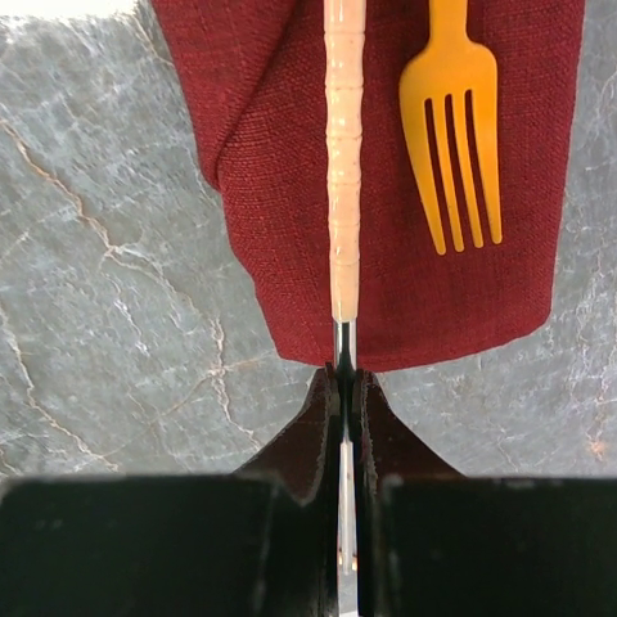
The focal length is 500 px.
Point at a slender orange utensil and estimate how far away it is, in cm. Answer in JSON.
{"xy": [453, 76], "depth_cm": 11.1}
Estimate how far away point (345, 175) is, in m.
0.106
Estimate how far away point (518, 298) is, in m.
0.157
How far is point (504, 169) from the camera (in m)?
0.130
